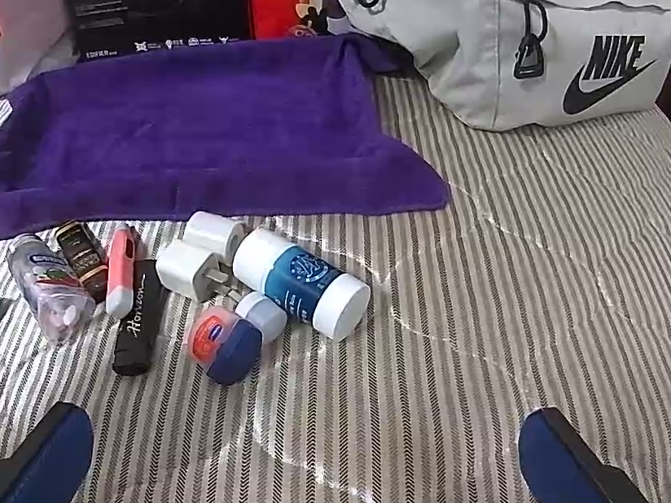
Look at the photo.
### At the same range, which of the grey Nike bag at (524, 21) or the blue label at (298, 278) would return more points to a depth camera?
the grey Nike bag

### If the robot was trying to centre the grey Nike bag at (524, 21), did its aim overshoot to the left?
yes

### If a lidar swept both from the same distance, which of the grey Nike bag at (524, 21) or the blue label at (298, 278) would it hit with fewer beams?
the blue label

